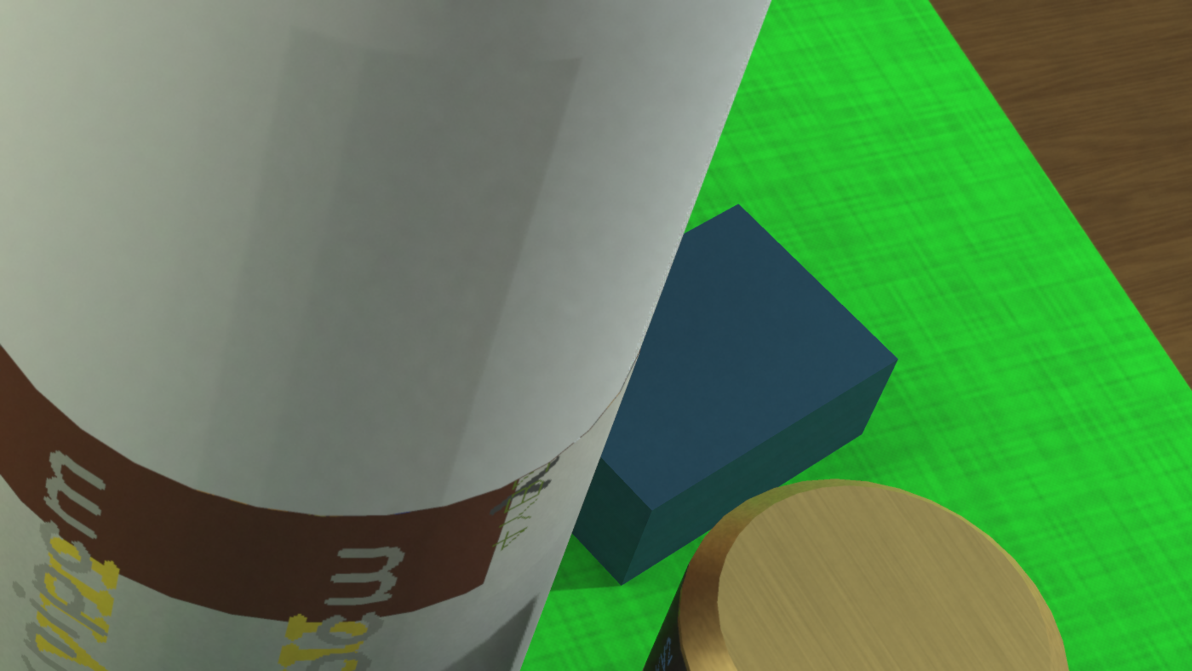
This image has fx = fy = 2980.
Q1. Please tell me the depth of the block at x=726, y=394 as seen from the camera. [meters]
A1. Somewhere near 0.551 m.

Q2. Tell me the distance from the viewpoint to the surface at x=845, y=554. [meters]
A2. 0.392 m or so.

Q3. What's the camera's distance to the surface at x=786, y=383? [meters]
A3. Close to 0.556 m.

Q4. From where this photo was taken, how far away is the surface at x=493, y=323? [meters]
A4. That's 0.329 m.

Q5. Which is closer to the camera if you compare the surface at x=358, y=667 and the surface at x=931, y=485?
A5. The surface at x=358, y=667 sits closer.

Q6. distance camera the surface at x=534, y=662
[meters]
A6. It's roughly 0.533 m from the lens.

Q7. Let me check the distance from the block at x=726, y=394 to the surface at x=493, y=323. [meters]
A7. Roughly 0.225 m.

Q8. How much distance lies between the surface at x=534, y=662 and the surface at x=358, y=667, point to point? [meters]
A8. Straight line: 0.156 m.

